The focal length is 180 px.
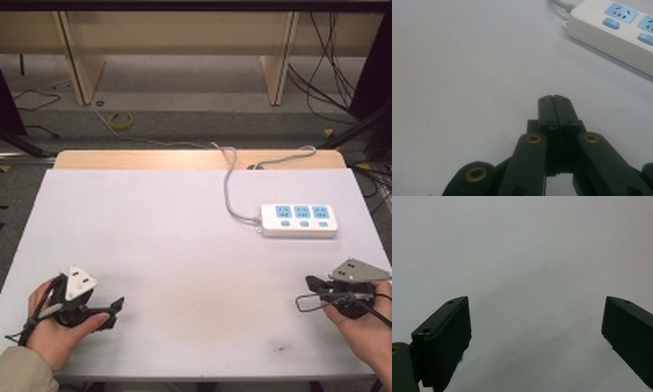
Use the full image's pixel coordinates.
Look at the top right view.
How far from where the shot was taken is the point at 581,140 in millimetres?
69

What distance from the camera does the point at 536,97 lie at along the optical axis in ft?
0.57

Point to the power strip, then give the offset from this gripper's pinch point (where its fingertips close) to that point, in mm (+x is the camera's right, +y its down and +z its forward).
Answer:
(646, 40), offset (112, -69, 64)

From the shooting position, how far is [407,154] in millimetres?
146

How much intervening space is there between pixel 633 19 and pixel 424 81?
0.799ft

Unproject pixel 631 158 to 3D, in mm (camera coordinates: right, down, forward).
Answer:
(91, 51, 139)

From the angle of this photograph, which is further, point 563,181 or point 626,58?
point 626,58

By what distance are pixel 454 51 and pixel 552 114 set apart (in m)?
0.17

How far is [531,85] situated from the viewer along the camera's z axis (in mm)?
183

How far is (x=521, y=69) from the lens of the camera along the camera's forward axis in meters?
0.20

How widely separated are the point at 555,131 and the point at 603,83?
0.13m

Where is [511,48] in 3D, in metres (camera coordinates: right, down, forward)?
(-0.013, -0.059, 0.214)

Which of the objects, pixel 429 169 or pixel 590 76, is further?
pixel 590 76

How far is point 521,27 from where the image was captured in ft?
0.78

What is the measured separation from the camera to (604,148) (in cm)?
6.4

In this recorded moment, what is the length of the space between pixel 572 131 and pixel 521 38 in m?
0.17

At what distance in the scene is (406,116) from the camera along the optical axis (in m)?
0.17

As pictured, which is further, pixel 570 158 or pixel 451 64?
pixel 451 64
